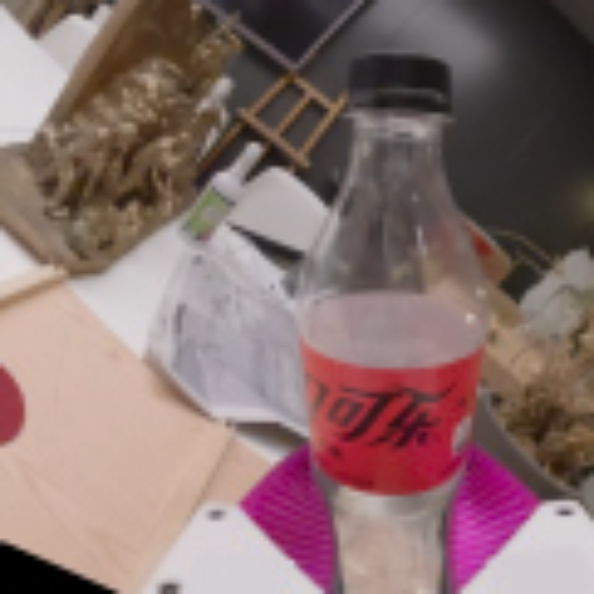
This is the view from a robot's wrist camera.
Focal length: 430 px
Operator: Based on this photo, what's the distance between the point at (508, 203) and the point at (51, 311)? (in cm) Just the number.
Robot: 248.8
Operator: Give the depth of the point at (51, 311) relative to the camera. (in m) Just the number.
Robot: 0.422
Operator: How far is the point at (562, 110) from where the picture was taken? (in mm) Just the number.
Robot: 2078
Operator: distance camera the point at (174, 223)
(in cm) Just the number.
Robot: 83.9
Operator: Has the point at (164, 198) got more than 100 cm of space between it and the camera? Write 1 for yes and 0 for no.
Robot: 0
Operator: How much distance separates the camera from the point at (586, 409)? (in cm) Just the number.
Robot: 47.6
